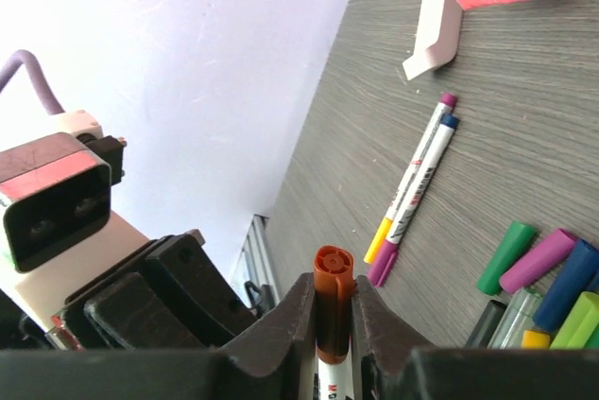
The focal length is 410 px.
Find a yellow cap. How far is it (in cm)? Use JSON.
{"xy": [383, 231], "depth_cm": 31.8}
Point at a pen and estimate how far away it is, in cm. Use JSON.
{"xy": [444, 108], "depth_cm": 28.5}
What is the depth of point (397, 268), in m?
0.307
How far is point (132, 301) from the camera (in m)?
0.161
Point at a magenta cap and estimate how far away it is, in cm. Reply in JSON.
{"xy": [550, 251], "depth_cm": 18.2}
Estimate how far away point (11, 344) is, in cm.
19.5
